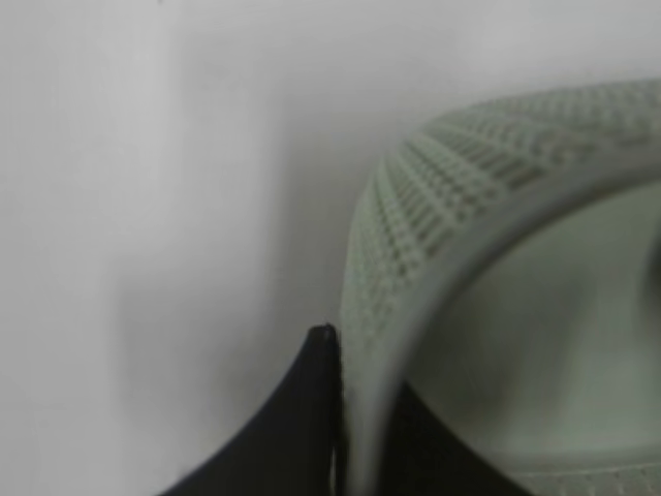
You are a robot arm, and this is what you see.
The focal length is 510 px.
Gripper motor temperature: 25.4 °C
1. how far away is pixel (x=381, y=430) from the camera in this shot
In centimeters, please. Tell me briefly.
Close to 7.7 cm.
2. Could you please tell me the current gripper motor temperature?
The gripper motor temperature is 25.4 °C.
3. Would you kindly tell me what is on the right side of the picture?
It appears to be a pale grayish-green container with a curved rim and a textured side.
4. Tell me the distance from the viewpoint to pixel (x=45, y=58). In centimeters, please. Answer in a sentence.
It's about 13.5 cm away.
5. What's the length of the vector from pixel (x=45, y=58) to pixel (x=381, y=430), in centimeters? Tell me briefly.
Around 12.6 cm.
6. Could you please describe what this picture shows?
This is a blurry close-up of a pale grayish-green object with a rounded, textured side and a smooth rim, set against a plain whitish surface, with dark shapes at the bottom edge.
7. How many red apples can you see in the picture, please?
None, as far as I can see.
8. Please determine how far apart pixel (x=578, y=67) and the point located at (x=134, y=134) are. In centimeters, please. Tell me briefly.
Roughly 13.2 cm in a straight line.
